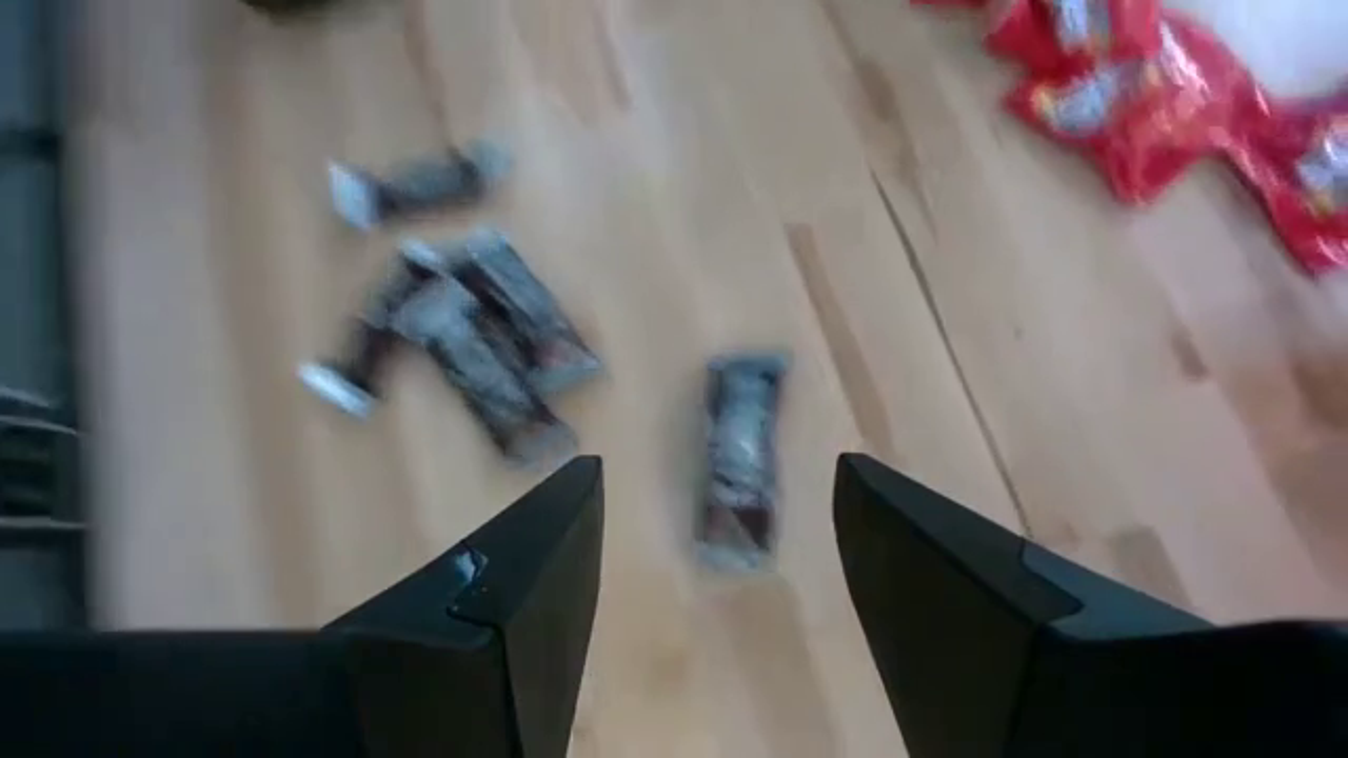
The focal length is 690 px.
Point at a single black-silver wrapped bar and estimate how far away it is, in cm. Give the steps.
Pixel: (738, 451)
Endpoints: (733, 568), (746, 353)
Size in the image = √((746 − 733)² + (568 − 353)²) = 215 px
Actual size ≈ 8.2 cm
Distance from the camera = focal length × actual size / size in the image = 690 × 8.2 / 215 = 26.3 cm
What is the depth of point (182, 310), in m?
0.32
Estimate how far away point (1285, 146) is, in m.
0.26
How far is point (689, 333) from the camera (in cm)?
28.4
